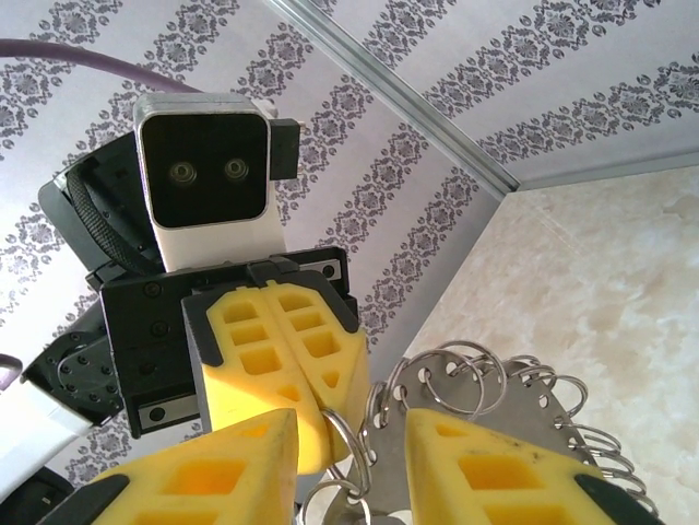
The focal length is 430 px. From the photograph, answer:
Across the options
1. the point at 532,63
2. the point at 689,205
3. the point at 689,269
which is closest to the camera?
the point at 689,269

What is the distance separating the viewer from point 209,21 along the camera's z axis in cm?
70.2

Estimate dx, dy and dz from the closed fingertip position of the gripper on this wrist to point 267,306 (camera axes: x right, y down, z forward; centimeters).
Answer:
(-2.9, -2.2, 5.2)

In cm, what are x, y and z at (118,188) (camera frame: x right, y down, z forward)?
(-11.2, -3.8, 20.7)

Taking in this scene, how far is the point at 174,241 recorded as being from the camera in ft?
0.54

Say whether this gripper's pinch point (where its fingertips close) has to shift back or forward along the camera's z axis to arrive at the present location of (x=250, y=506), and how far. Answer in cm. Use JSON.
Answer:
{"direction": "back", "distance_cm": 3.6}

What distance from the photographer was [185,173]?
153 millimetres

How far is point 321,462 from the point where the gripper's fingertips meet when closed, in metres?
0.02

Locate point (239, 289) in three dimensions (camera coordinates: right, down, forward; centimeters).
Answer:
(-3.9, 0.8, 15.4)

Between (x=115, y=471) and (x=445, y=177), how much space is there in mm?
820

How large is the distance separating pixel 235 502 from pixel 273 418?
0.03 meters

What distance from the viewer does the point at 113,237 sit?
0.21 meters

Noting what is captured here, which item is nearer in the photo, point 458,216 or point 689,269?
point 689,269

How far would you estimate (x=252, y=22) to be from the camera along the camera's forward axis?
0.72m

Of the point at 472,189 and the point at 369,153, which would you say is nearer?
the point at 369,153

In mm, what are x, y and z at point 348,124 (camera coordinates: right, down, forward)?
(-1, -258, 775)

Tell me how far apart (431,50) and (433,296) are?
42.8 centimetres

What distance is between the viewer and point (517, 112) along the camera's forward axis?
2.129 feet

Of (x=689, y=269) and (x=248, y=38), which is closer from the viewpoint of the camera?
(x=689, y=269)

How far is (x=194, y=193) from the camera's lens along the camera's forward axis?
0.518 feet

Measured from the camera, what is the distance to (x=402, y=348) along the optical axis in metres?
0.82

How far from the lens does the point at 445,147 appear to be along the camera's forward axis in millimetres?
815

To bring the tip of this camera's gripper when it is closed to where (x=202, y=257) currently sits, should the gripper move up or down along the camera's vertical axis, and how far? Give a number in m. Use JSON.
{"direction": "up", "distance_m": 0.039}

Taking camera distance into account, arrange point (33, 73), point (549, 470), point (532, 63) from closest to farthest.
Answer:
point (549, 470) → point (532, 63) → point (33, 73)

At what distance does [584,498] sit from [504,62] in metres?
0.63

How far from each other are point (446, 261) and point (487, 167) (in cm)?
19.7
